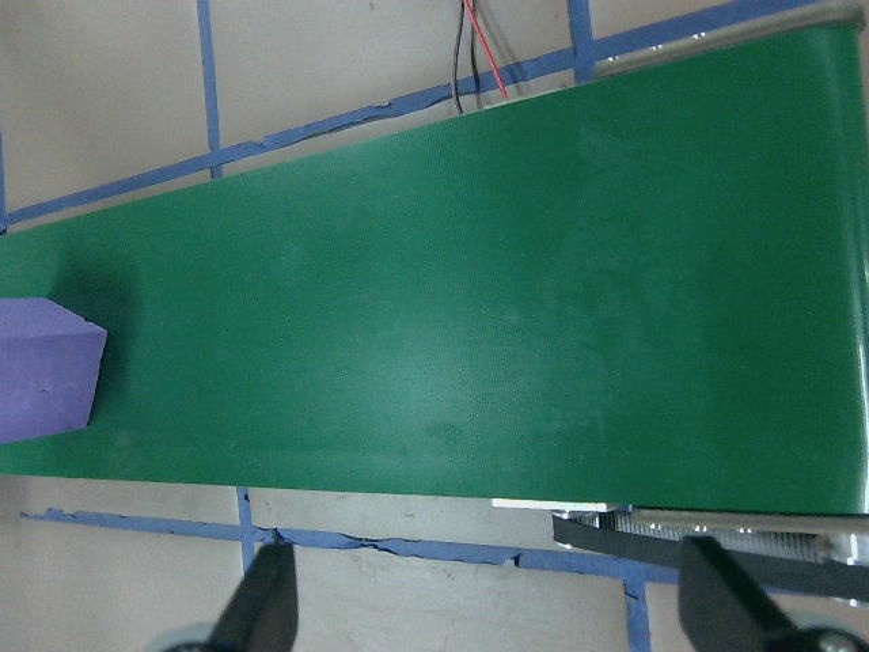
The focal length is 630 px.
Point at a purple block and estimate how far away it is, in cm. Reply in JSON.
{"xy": [49, 347], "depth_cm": 32.4}
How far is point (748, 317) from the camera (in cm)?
20.2
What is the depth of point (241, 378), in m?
0.298
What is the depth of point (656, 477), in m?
0.214
